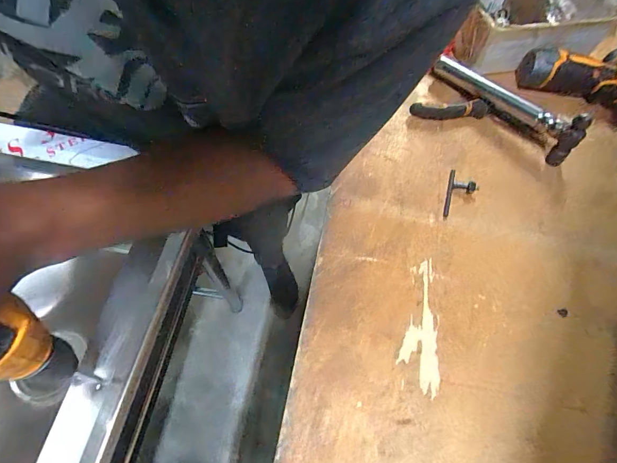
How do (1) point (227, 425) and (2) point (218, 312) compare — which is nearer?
(1) point (227, 425)

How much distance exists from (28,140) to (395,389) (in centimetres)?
60.2

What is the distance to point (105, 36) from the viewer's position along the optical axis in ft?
0.725

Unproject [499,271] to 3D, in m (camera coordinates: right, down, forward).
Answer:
(0.236, 0.051, 0.430)

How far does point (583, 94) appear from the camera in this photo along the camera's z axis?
53.2 cm

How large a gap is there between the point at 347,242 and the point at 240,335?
2.809 feet

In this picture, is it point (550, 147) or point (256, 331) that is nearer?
point (550, 147)

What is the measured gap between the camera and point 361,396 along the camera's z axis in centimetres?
36.0

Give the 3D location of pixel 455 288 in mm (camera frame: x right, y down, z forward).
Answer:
(177, 71, 419)

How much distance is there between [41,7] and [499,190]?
50.8cm

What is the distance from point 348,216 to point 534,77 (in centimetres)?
36.5

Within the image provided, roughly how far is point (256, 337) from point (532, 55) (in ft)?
3.326

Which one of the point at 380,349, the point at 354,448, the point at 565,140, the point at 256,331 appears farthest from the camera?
the point at 256,331

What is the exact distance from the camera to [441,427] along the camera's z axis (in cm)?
34.9

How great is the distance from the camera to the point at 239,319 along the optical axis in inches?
47.22

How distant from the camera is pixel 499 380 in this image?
37.2cm

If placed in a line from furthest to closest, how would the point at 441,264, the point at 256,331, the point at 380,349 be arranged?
the point at 256,331 → the point at 441,264 → the point at 380,349

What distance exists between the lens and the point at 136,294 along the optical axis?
0.425m

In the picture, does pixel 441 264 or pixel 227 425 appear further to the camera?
pixel 227 425

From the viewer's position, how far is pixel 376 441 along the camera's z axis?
342 millimetres

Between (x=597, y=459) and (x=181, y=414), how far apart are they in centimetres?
105.0

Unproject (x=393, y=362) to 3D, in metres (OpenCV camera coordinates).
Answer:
(0.094, 0.146, 0.379)

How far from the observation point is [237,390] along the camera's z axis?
109.2 centimetres
